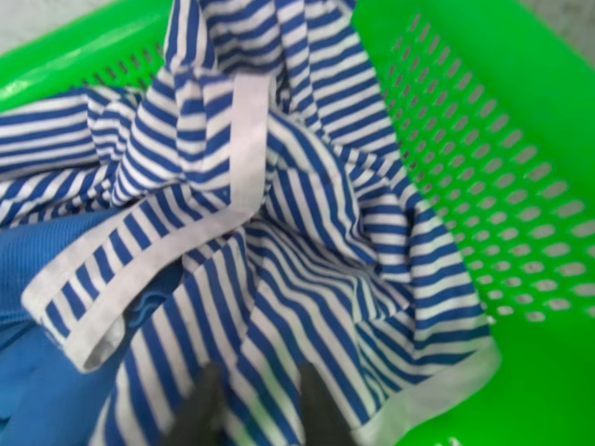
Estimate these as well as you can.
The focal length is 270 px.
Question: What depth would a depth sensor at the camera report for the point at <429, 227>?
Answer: The camera is 0.149 m from the point at <429, 227>.

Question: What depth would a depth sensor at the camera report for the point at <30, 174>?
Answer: The camera is 0.143 m from the point at <30, 174>.

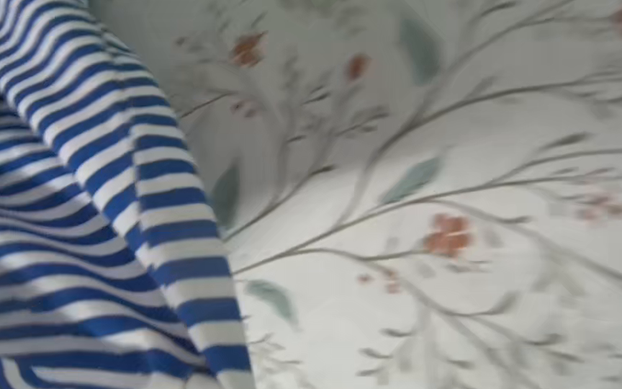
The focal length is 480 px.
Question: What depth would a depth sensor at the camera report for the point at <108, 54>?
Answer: The camera is 0.155 m from the point at <108, 54>.

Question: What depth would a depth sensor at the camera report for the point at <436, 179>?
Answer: The camera is 0.184 m from the point at <436, 179>.

